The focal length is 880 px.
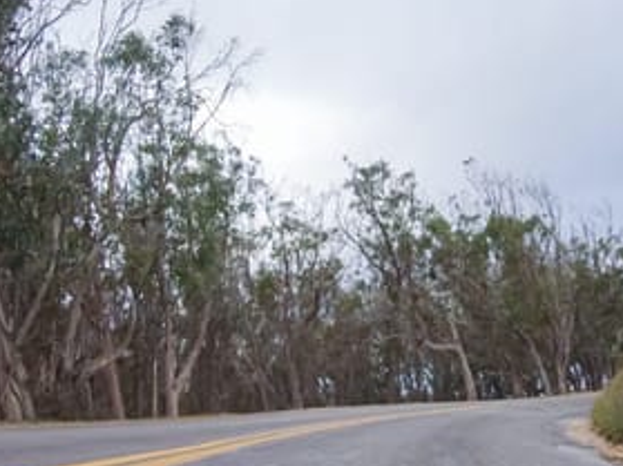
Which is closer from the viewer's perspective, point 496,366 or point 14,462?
point 14,462

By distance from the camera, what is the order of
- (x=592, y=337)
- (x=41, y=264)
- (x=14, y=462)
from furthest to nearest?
(x=592, y=337), (x=41, y=264), (x=14, y=462)

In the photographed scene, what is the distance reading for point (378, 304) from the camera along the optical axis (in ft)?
150

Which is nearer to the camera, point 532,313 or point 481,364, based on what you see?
point 532,313

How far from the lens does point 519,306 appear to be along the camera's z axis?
41377 mm

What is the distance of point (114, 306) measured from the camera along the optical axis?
3253cm

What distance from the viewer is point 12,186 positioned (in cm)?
1658

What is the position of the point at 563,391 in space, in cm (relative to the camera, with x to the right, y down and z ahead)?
(1166, 732, 3961)

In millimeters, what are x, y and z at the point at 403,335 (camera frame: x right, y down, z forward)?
(4758, 5329, 44950)

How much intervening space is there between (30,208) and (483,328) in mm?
32194

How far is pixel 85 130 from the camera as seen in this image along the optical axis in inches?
776

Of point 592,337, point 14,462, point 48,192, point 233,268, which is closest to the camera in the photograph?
point 14,462

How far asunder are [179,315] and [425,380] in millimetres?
21399

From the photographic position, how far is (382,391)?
181 ft

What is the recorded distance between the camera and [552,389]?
4237cm

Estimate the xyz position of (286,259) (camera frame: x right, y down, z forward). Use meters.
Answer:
(-1.12, 1.27, 41.14)

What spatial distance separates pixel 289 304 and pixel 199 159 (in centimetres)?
1905

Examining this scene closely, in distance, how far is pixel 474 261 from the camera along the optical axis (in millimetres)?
42225

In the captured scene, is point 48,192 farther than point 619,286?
No

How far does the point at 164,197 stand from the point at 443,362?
30.5m

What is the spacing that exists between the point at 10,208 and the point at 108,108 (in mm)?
5948

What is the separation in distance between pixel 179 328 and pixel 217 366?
255 inches

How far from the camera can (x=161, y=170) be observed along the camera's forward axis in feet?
79.1
